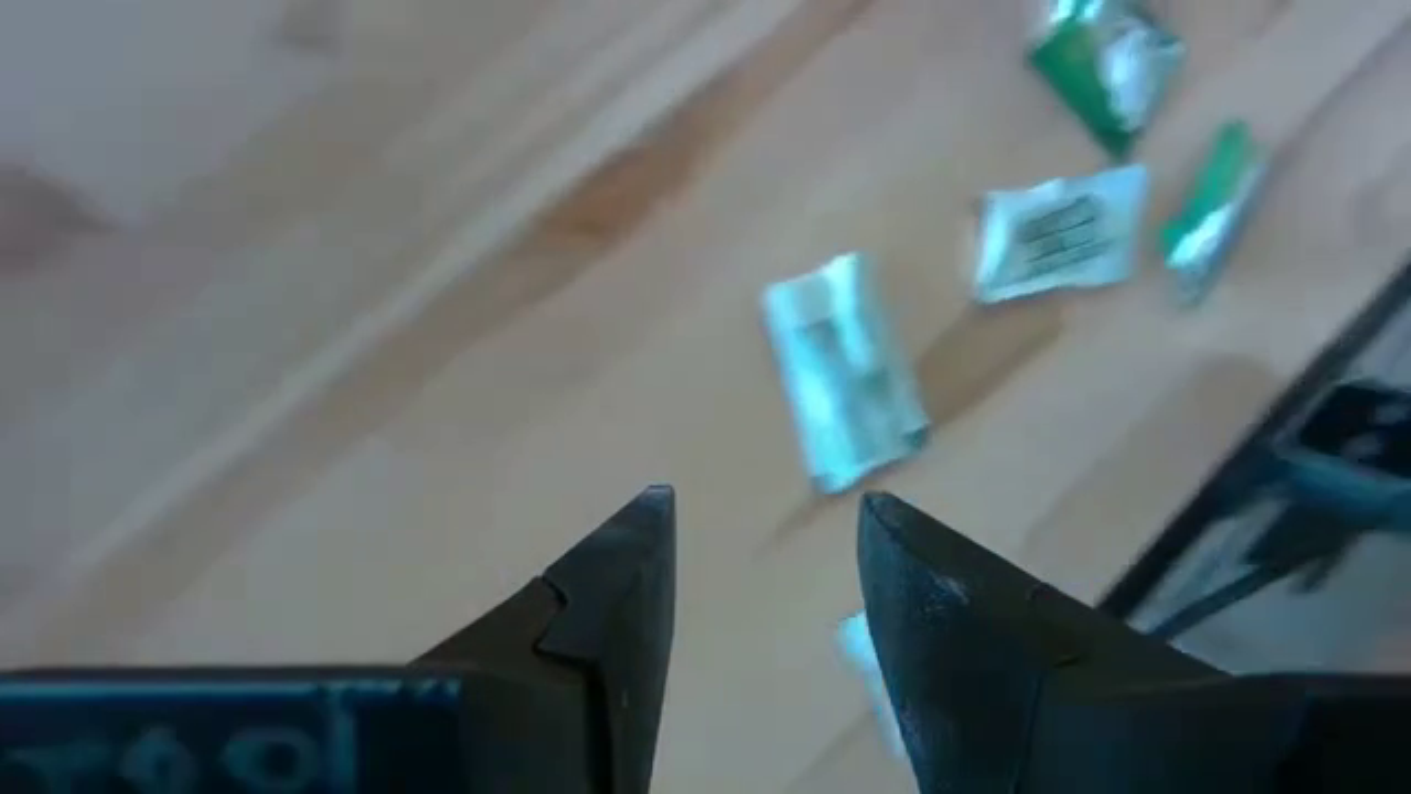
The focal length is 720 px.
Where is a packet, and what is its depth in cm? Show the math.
Position in the image: (1054, 228)
Endpoints: (1053, 181), (1069, 288)
Size in the image = √((1069 - 1053)² + (288 - 181)²) = 108 px
Actual size ≈ 3.2 cm
Depth = focal length · actual size / size in the image = 720 · 3.2 / 108 = 21.3 cm
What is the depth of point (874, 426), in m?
0.193
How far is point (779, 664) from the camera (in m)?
0.207
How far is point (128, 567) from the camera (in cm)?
13.7
